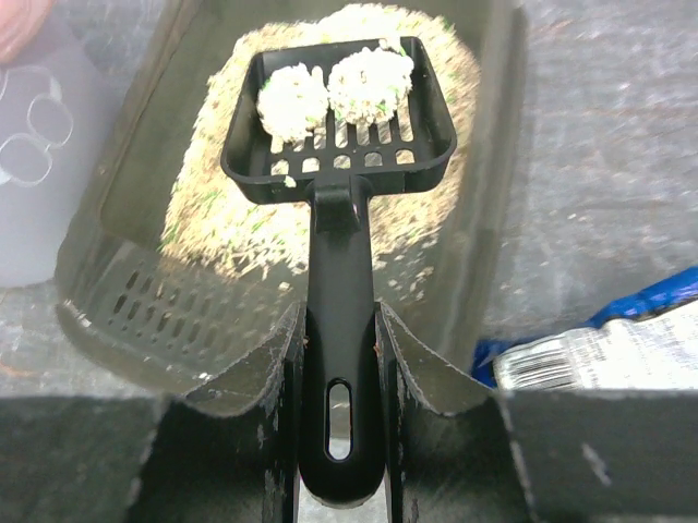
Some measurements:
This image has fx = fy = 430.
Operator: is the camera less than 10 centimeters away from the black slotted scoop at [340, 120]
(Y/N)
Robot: N.
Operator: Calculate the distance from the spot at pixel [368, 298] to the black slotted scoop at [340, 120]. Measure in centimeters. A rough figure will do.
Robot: 12
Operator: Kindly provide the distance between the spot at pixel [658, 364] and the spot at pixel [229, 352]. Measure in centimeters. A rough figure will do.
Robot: 22
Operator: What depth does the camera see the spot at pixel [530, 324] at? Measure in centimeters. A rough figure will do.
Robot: 29
